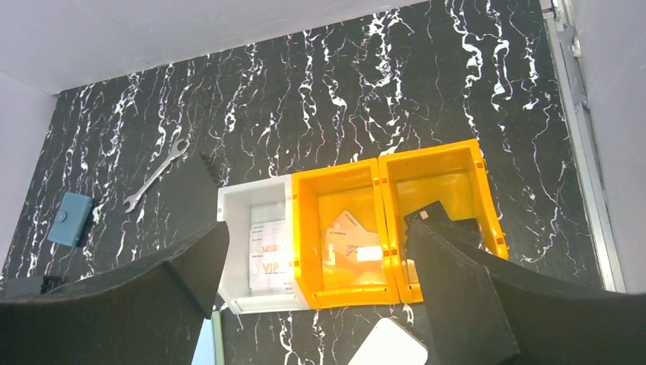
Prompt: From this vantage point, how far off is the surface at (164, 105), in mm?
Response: Somewhere near 715 mm.

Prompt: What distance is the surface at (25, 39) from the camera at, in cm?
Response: The camera is 70.2 cm from the surface at (25, 39).

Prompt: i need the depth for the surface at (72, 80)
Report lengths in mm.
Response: Close to 832 mm.

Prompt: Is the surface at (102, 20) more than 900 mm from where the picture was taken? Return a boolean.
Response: false

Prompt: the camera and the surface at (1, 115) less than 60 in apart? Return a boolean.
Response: true

